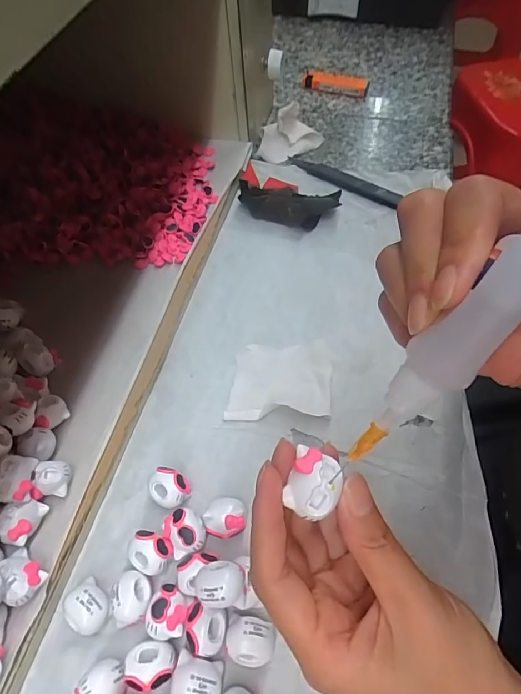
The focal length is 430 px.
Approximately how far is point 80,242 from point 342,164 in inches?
10.73

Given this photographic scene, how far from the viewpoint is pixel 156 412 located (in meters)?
0.307

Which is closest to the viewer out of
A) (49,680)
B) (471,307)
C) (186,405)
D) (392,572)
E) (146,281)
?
(471,307)

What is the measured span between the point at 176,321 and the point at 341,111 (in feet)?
1.149

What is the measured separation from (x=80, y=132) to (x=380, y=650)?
1.514 feet

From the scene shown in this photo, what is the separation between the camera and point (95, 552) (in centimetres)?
26.2

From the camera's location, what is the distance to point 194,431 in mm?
297

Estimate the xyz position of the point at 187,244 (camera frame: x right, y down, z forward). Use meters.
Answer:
(-0.062, -0.088, 0.367)

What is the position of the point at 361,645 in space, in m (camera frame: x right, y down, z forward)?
(0.035, 0.105, 0.152)

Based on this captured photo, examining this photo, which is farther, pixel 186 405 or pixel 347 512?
pixel 186 405

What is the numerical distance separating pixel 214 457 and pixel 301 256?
0.634 feet

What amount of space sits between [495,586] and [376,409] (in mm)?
120

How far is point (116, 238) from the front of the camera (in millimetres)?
369

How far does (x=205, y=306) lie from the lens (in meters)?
0.356

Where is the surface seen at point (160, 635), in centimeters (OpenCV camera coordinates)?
(-5.2, 14.9, 22.4)

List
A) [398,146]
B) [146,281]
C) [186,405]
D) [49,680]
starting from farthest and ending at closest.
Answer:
[398,146] → [146,281] → [186,405] → [49,680]

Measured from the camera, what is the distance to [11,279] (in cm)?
36.3

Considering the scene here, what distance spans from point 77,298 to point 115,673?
0.261m

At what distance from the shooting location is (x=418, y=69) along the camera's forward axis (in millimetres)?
558

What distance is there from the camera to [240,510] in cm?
25.4

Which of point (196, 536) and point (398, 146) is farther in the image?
point (398, 146)

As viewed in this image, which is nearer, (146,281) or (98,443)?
(98,443)

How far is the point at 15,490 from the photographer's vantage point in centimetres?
24.1
